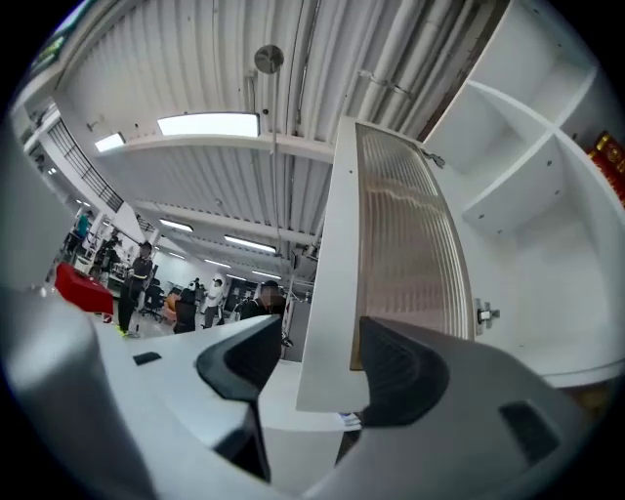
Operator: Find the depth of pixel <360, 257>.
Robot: Approximately 6.8in.
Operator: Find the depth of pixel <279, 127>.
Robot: Approximately 50.0in.
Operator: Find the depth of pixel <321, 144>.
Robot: Approximately 52.9in.
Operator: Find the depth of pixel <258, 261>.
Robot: Approximately 164.1in.
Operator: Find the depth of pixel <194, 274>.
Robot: Approximately 155.2in.
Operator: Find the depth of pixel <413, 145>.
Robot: Approximately 14.1in.
